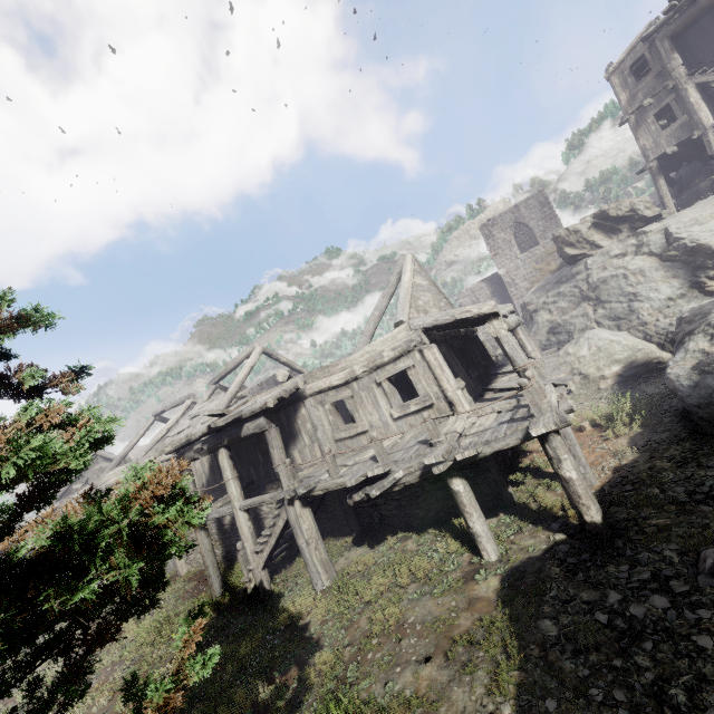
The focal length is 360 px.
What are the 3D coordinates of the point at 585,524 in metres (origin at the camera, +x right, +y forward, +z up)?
(4.29, 6.71, -3.15)

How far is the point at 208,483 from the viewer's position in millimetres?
15469

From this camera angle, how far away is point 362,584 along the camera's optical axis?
30.0 ft

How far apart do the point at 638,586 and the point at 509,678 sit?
2.41 meters

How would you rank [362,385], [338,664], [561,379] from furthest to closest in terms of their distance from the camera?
1. [362,385]
2. [561,379]
3. [338,664]

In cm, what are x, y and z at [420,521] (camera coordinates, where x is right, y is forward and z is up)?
(191, 1081, -498)

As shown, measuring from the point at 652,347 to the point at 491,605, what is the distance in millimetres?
12798

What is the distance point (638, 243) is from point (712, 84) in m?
9.92

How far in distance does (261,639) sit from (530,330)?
64.1 feet

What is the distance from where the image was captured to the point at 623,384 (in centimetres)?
1411

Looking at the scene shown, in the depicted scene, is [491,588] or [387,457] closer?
[491,588]

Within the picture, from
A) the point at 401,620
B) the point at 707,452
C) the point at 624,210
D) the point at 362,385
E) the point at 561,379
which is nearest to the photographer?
the point at 401,620

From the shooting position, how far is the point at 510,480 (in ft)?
34.7

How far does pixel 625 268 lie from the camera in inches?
621

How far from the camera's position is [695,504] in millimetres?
6488

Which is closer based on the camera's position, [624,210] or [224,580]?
[224,580]

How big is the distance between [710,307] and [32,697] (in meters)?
14.1

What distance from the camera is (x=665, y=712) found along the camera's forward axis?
388cm

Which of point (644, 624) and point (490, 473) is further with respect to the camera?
point (490, 473)

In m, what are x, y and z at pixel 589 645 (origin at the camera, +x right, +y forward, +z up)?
(3.17, 4.87, -3.93)

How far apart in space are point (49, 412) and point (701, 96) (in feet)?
85.4

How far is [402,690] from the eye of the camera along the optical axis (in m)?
5.66

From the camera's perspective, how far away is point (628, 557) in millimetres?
6086
